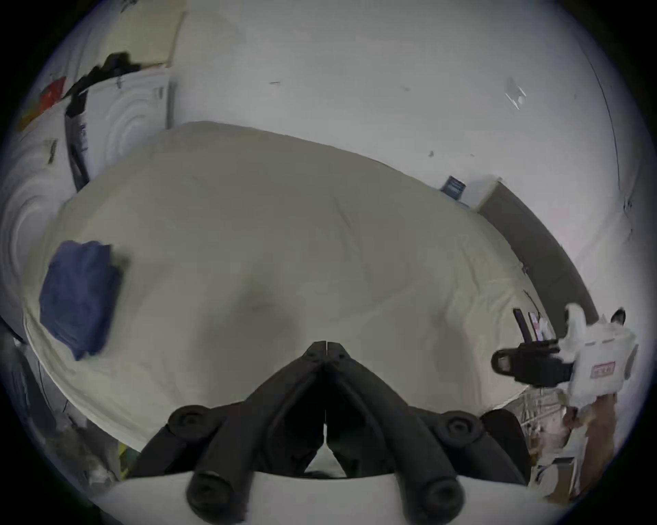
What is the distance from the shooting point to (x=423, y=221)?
2.067 feet

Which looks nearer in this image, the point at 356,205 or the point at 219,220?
the point at 219,220

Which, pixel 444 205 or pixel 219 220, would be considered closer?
pixel 219 220

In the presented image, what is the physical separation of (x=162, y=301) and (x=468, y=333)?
58.7 cm

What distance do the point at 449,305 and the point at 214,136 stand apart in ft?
3.198

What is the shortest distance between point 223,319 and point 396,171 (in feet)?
3.867

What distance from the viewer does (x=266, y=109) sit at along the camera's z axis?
0.783 m

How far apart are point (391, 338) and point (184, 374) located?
301 millimetres

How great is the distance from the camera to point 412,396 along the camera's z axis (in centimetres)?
23.3

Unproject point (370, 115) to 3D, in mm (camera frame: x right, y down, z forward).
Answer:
(225, -791, 827)

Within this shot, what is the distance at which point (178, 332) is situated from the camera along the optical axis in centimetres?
18.5

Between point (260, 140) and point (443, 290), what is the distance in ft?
2.808

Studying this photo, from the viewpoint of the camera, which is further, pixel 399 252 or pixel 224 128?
pixel 224 128

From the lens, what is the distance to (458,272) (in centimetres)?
50.0

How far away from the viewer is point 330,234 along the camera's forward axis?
0.399 m

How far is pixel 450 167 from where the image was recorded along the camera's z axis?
1013mm

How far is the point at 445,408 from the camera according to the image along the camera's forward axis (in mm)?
229

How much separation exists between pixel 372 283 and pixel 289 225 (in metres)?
0.197

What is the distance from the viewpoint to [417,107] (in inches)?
29.94

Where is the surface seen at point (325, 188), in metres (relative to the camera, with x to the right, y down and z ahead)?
(-0.009, -0.215, 0.528)

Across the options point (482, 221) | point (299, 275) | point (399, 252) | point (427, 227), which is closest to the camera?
point (299, 275)

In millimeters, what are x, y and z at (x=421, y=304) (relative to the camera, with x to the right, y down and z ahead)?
(189, 85, 363)

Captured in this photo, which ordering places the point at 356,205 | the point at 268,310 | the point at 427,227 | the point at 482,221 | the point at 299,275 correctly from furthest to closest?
the point at 482,221, the point at 427,227, the point at 356,205, the point at 299,275, the point at 268,310
